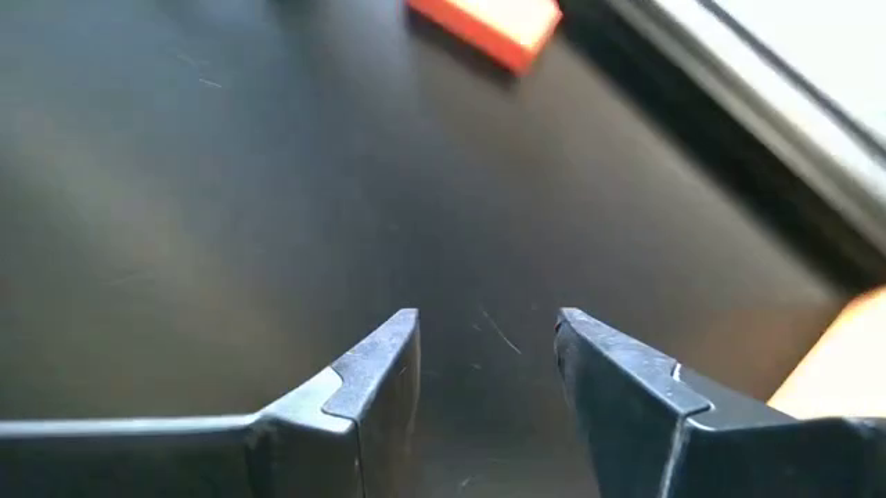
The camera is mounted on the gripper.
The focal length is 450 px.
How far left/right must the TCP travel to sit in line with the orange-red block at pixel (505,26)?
Around 0.4 inches right.

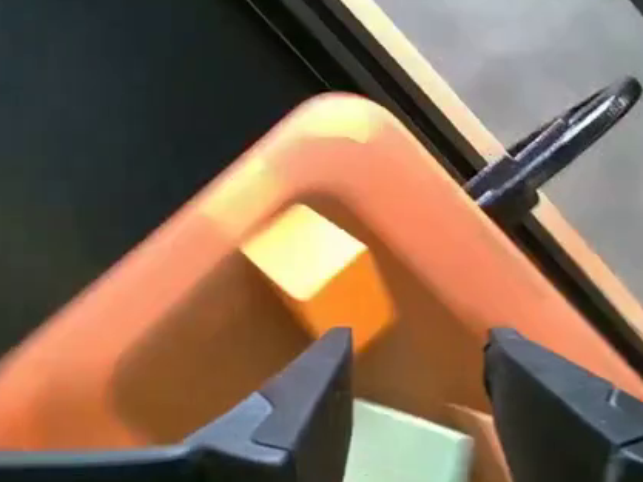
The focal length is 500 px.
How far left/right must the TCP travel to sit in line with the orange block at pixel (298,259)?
Around 1.2 inches left.

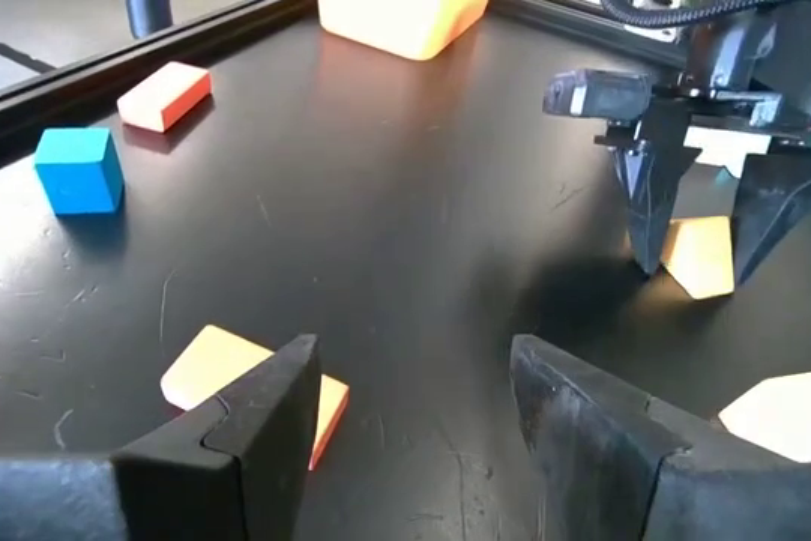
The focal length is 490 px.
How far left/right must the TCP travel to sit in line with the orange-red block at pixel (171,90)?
Around 5.4 inches left.

